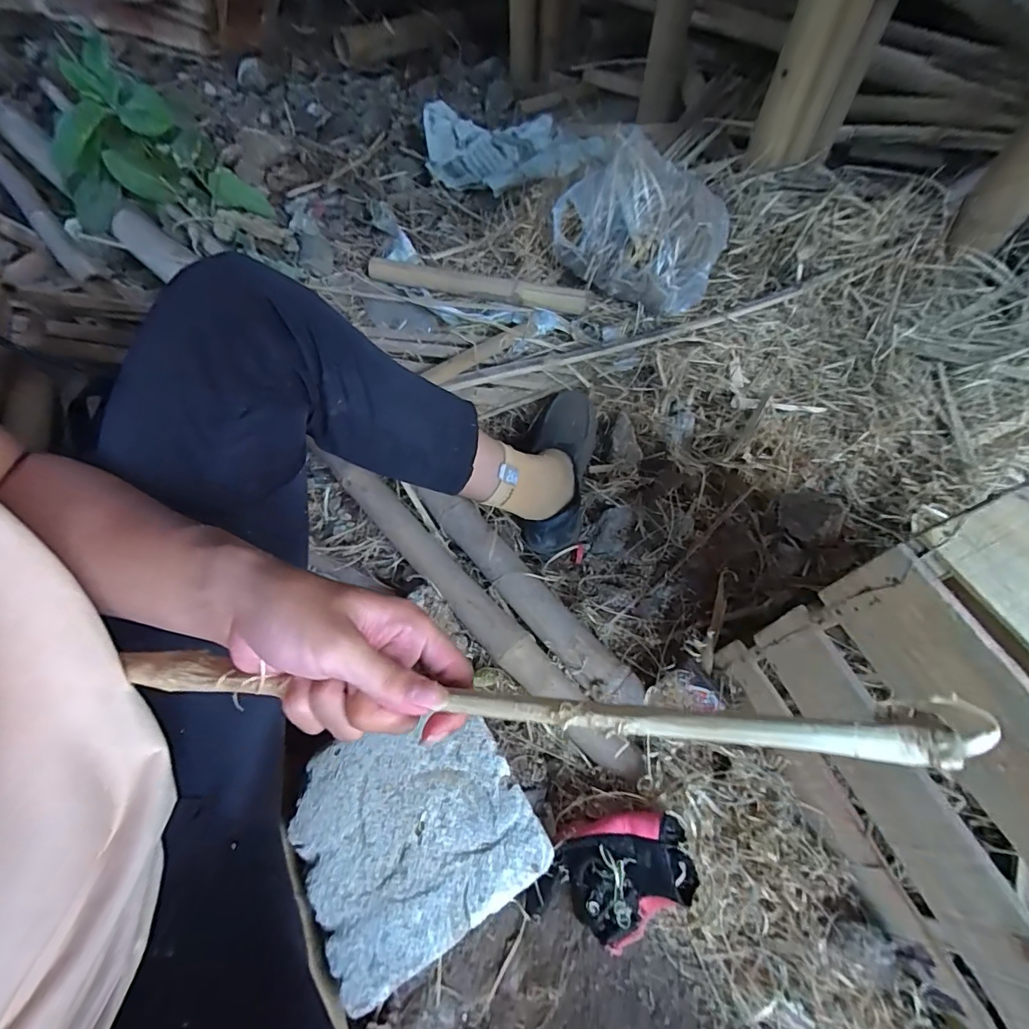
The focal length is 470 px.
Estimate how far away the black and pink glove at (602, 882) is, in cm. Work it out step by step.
Edges: (523, 894), (696, 894)
True span: about 16.6 cm
Span in the image = 696 - 523 = 173 px
Distance from the camera = focal length * true span / span in the image = 470 * 16.6 / 173 = 45.1 cm
